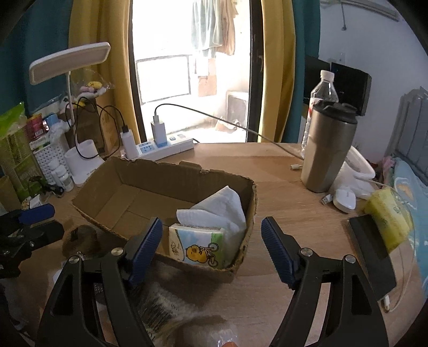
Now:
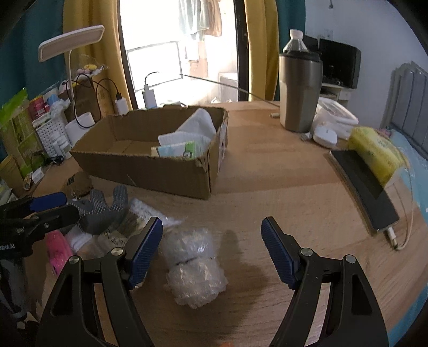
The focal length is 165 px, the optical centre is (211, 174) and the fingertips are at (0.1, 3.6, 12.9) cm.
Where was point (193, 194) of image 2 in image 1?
[215, 280]
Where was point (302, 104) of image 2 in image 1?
[329, 167]
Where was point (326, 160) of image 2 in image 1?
[343, 228]
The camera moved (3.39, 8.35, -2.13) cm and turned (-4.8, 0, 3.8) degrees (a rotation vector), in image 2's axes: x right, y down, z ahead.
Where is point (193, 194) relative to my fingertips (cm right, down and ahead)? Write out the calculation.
Match in image 1: (215, 280)
Lens distortion: too large to triangulate
Depth by eye ≈ 19.4 cm
Right of the camera = (x - centre x) * depth / focal length = (193 - 211) * 19.4 / 165 = -2.1 cm
Down from the camera = (y - centre y) * depth / focal length = (194 - 174) * 19.4 / 165 = 2.4 cm
From the fingertips = (right, down, depth) - fingertips = (-2.1, 2.4, 19.4) - (0.1, 3.6, 12.9) = (-2.2, -1.2, 6.5) cm
Is that point where the fingertips would close? no
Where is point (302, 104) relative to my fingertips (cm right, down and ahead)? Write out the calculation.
Match in image 1: (329, 167)
Lens distortion: too large to triangulate
Depth by eye ≈ 25.0 cm
Right of the camera ≈ 16.8 cm
Down from the camera ≈ -13.0 cm
From the fingertips = (right, down, depth) - fingertips = (16.8, -13.0, 25.0) - (0.1, 3.6, 12.9) = (16.7, -16.6, 12.1) cm
Is that point where the fingertips would close? no
